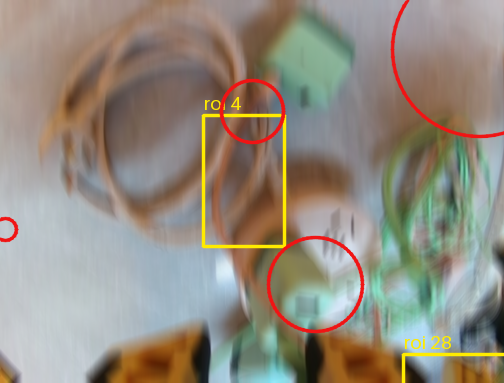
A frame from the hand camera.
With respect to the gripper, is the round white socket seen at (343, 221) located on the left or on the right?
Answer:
right
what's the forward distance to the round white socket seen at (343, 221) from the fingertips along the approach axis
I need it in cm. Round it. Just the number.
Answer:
7
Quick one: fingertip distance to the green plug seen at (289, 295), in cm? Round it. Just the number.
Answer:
2
